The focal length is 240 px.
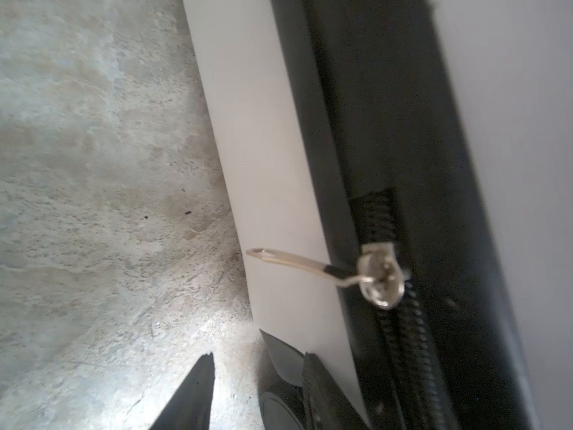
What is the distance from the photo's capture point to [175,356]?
131mm

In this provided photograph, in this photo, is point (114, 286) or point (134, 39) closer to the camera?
point (114, 286)

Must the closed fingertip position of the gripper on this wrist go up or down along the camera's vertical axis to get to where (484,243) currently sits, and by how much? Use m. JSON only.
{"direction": "up", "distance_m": 0.050}

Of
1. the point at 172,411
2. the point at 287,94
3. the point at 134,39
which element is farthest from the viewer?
the point at 134,39

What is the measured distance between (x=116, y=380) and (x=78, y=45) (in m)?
0.164

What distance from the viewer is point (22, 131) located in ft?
0.327

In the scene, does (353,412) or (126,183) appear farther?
(126,183)

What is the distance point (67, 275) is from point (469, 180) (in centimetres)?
15.6

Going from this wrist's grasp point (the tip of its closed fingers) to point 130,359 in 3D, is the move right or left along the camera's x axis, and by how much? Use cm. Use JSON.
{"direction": "left", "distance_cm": 7.2}

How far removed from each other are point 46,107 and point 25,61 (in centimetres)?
2.0

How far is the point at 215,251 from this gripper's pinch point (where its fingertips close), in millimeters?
80

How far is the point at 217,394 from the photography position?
0.475 feet

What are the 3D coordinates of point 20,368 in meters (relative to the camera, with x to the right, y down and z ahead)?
(-0.117, 0.063, 0.089)

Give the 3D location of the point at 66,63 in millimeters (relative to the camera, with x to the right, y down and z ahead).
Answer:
(-112, -72, 114)

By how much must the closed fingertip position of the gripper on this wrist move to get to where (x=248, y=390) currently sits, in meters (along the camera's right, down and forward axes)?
(-0.016, 0.058, 0.068)

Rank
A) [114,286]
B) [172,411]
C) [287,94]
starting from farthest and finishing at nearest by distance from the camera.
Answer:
[114,286], [287,94], [172,411]

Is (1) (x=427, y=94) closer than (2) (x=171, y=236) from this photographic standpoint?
Yes

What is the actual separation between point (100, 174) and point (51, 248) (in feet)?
0.132

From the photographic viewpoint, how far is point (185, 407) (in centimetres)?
6.0

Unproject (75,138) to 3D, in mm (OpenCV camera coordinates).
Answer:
(-107, -36, 112)

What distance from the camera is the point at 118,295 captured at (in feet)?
0.381

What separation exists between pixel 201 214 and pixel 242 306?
6.6 centimetres

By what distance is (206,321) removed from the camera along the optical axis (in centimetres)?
14.5

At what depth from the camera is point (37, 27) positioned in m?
0.108

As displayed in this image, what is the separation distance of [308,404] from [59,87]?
17.7cm

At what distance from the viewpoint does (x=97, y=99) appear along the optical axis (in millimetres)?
121

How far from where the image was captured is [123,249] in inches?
4.73
